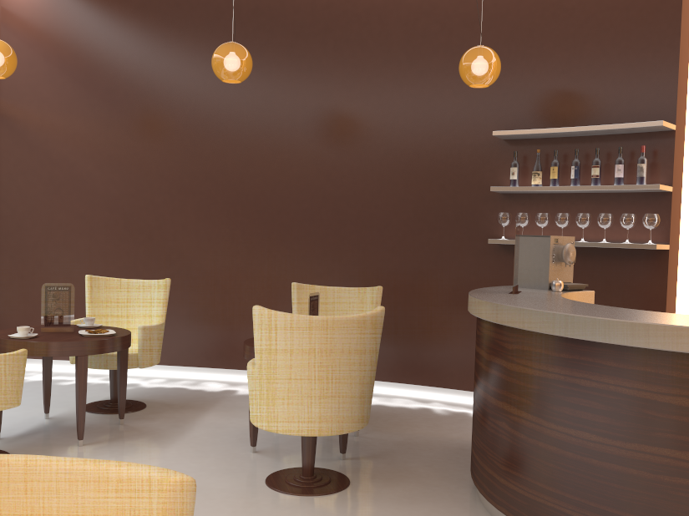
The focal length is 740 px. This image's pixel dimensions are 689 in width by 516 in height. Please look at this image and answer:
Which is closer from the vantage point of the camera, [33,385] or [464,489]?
[464,489]

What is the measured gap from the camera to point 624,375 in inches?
116

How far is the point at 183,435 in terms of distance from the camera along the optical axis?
16.6 feet

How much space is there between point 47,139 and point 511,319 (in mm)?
5430

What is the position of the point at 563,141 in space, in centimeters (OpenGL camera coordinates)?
(174, 93, -590)

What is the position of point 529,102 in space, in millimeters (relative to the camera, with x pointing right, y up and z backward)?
(1506, 1270, -6050)

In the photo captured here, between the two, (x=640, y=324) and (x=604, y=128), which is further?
(x=604, y=128)

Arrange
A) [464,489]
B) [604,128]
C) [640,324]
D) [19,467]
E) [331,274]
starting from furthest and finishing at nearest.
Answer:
[331,274] → [604,128] → [464,489] → [640,324] → [19,467]

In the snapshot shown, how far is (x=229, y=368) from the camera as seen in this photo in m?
7.02

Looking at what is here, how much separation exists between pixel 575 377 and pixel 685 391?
1.49 feet

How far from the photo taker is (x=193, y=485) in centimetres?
112

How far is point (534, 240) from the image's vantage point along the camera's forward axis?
4.69 metres

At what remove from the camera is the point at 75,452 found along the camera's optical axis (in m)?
4.60

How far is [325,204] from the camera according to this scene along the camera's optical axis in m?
6.78

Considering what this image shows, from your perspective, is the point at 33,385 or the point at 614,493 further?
the point at 33,385

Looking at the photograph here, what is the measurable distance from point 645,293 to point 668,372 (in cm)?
286

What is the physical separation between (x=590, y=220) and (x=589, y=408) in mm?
2866

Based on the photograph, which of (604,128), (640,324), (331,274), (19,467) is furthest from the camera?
(331,274)

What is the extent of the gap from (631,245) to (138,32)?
484 centimetres

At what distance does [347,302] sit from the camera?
596cm

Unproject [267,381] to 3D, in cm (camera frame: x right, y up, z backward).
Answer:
(-40, -65, -386)

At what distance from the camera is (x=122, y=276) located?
281 inches

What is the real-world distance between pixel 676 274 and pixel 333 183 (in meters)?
2.97
